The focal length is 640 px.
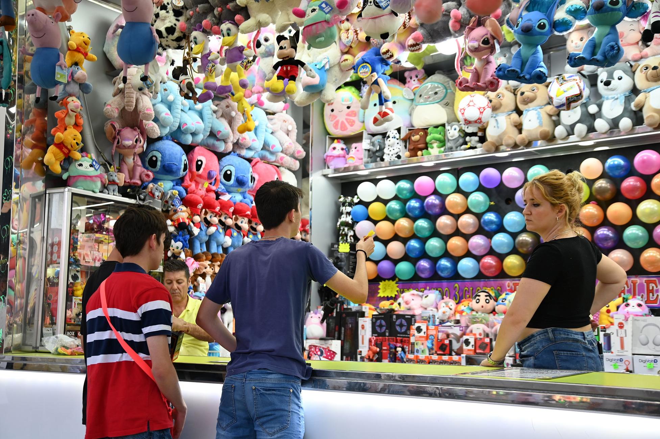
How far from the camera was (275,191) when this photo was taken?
7.09 feet

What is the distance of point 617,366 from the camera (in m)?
4.31

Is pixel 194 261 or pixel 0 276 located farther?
pixel 194 261

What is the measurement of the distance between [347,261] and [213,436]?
3840mm

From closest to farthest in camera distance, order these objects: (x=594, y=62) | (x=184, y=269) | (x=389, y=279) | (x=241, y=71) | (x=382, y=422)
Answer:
(x=382, y=422) → (x=594, y=62) → (x=184, y=269) → (x=241, y=71) → (x=389, y=279)

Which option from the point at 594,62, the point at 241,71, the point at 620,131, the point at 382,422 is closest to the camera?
the point at 382,422

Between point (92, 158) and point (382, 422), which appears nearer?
point (382, 422)

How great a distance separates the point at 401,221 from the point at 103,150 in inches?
118

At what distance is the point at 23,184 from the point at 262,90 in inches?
66.6

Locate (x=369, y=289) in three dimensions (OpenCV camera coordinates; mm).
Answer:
(451, 806, 7295)

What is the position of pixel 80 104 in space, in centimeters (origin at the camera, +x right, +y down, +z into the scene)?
(-177, -81, 449)

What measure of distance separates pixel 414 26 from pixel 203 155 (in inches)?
110

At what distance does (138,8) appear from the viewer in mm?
3137

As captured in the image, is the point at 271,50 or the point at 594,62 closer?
the point at 594,62

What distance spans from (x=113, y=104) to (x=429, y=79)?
3220 mm

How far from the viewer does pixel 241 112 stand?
4447 millimetres

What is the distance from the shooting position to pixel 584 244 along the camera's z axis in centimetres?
234

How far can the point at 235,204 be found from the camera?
609 cm

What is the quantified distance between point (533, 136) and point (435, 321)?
1.84 meters

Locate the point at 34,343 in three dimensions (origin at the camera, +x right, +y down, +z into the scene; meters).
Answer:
(-1.91, 0.80, 4.10)

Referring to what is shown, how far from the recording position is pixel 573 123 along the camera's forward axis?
5.41m

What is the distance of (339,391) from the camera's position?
2.16 metres

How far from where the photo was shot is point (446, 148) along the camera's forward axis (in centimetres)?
625
